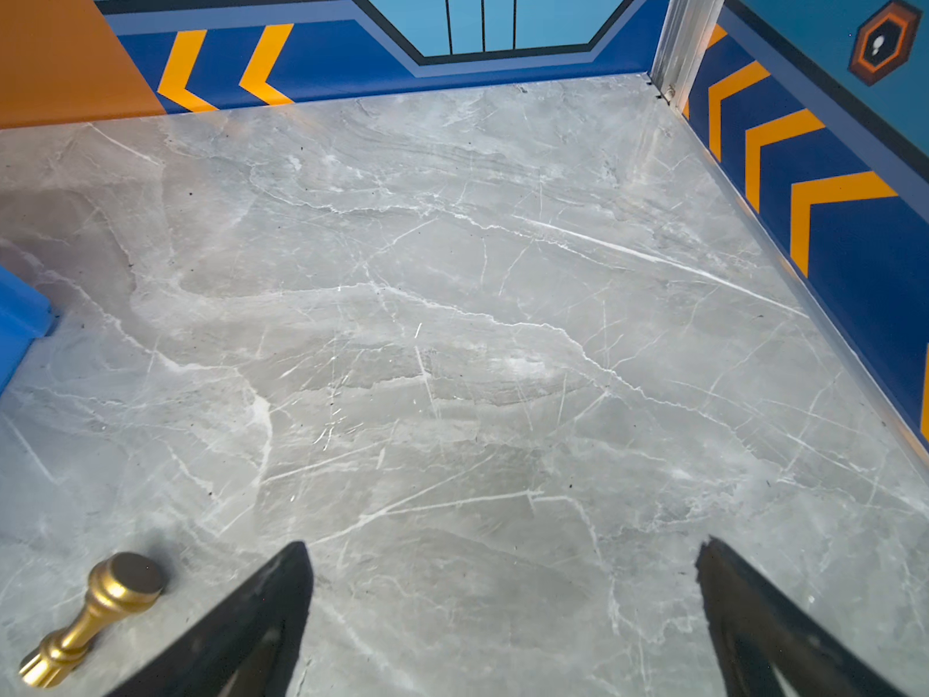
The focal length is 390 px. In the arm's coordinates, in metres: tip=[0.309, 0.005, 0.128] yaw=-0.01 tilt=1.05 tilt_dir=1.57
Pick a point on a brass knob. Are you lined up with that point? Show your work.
Brass knob: at (124, 579)
Where the gripper would land, going straight down: (502, 586)
Error right in the picture ~ -0.169 m
Error up in the picture ~ 0.002 m
Picture right, in the arm's axes = (cos(yaw), sin(yaw)) = (cos(-0.01), sin(-0.01)) = (1.000, -0.010)
Picture up, in the arm's axes = (-sin(yaw), cos(yaw)) = (0.010, 1.000)
Move = error right * picture right + error up * picture up = -0.169 * (1.000, -0.010) + 0.002 * (0.010, 1.000) = (-0.169, 0.004) m
Goal = tip + move = (0.309, 0.005) + (-0.169, 0.004) = (0.140, 0.009) m
Length of the move = sqrt((-0.169)**2 + 0.004**2) = 0.169 m
Lined up (within 0.02 m)? 0.169 >= 0.02, so no
